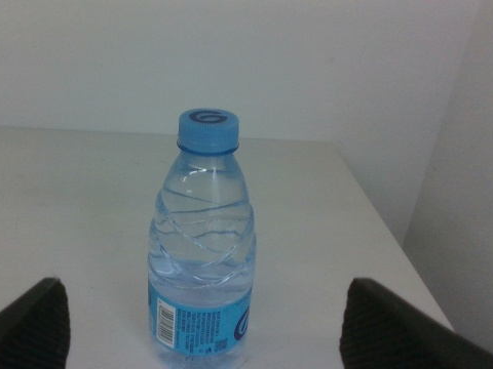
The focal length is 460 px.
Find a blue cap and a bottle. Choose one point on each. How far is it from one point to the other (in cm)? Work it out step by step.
Blue cap: pixel (209, 126), depth ≈ 22.8 cm
Bottle: pixel (201, 236), depth ≈ 24.1 cm
Difference across the image ≈ 5.5 cm
Depth difference = 24.1 − 22.8 = 1.3 cm
Distance = √(difference across the image² + depth difference²) = √(5.5² + 1.3²) = 5.7 cm
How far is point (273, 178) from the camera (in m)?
0.543
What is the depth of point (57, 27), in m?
0.583
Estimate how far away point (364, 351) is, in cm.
10.6
